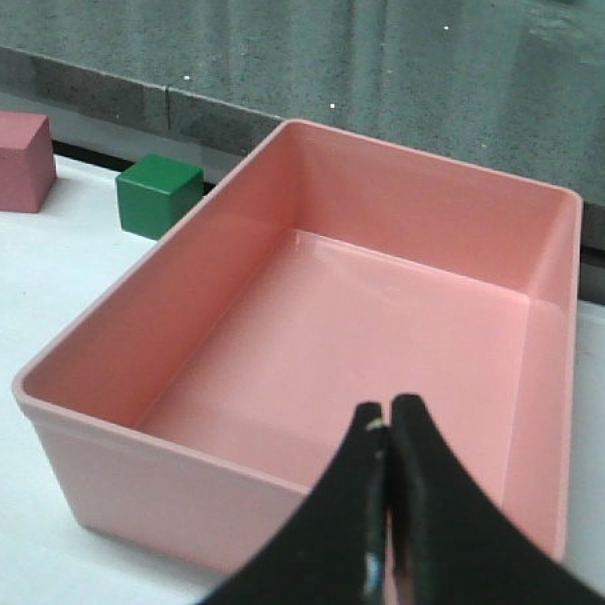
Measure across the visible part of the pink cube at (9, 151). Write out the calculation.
Real size ≈ 8.0 cm
Edge pixels: (9, 112), (9, 209)
Apparent size = 209 − 112 = 97 px
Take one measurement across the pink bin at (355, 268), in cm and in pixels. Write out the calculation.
Real size ≈ 25.3 cm
Edge pixels: (58, 336), (572, 361)
Apparent size = √((572 − 58)² + (361 − 336)²) = 515 px
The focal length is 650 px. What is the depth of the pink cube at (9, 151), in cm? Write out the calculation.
Distance from the camera = focal length × real size / apparent size = 650 × 8.0 / 97 = 53.6 cm
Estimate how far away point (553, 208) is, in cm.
50.0
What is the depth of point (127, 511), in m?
0.31
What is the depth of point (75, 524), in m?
0.34
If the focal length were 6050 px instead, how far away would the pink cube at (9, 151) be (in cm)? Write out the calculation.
Distance from the camera = focal length × real size / apparent size = 6050 × 8.0 / 97 = 499.0 cm
